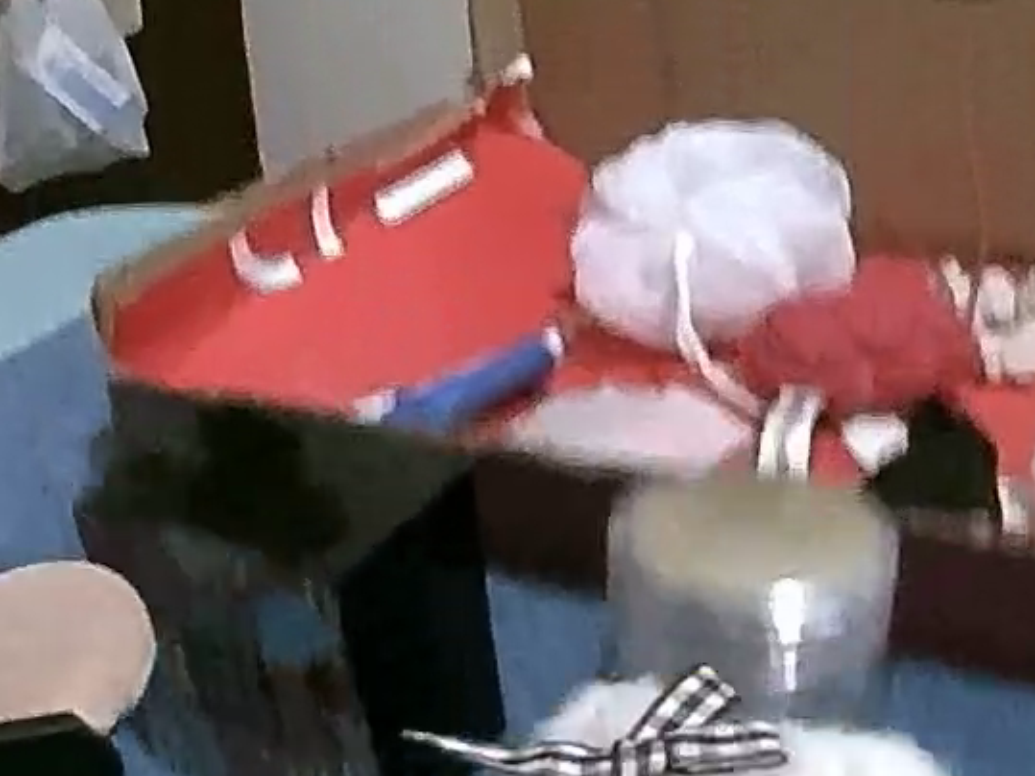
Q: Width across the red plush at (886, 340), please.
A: The span of the red plush at (886, 340) from edge to edge is 4 cm.
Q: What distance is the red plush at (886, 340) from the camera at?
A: From the viewpoint of this photo, the red plush at (886, 340) is 33 cm away.
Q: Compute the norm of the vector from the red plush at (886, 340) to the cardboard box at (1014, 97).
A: The segment joining the red plush at (886, 340) and the cardboard box at (1014, 97) has a length of 16 cm.
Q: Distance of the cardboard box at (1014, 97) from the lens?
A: The camera sees the cardboard box at (1014, 97) at a depth of 42 cm.
